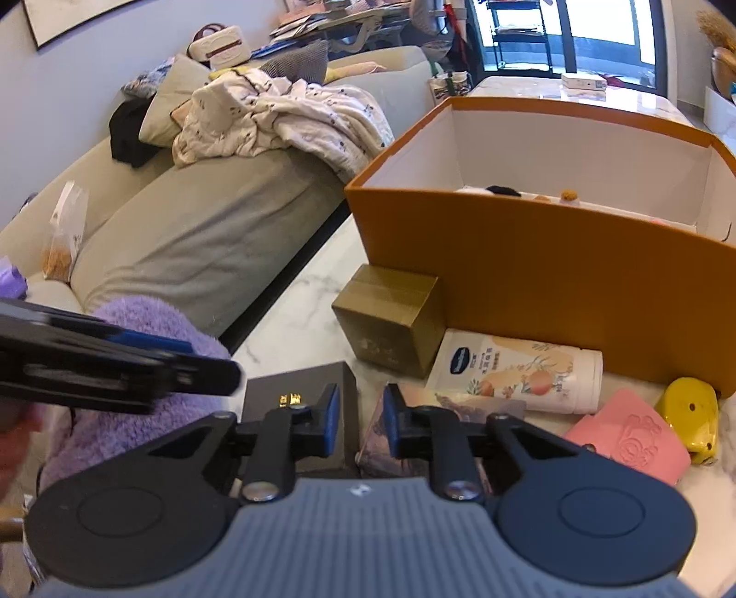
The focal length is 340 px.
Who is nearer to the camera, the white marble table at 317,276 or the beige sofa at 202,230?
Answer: That would be the white marble table.
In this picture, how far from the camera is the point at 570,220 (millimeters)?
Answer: Around 136 millimeters.
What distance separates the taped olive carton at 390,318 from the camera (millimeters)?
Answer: About 199 millimeters from the camera.
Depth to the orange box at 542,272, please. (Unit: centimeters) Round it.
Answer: The depth is 16 centimeters.
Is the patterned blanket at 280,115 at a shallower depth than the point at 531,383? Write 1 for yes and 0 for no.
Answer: 0
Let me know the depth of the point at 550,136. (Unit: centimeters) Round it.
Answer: That's 28 centimeters.
